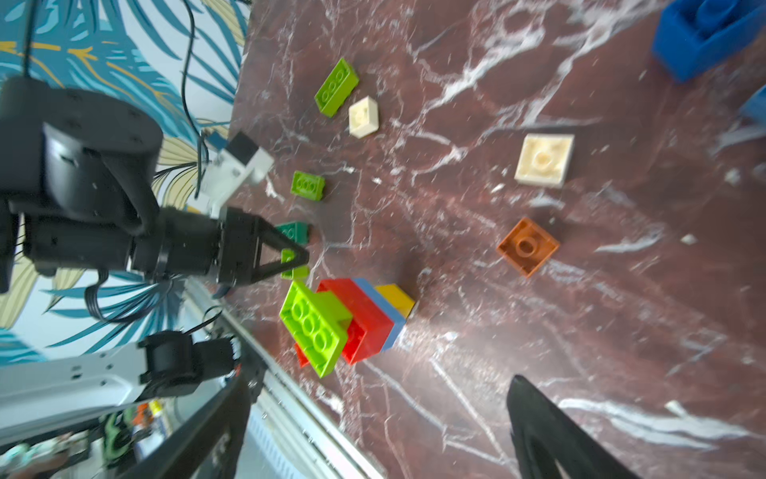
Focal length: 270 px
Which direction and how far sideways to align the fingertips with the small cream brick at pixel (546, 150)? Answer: 12.9 cm right
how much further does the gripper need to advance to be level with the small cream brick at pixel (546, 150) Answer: ~15.0 cm
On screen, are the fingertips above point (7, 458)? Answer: yes
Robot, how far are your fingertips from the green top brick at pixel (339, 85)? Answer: ~36.9 cm
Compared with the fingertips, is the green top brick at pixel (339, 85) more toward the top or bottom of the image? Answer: top
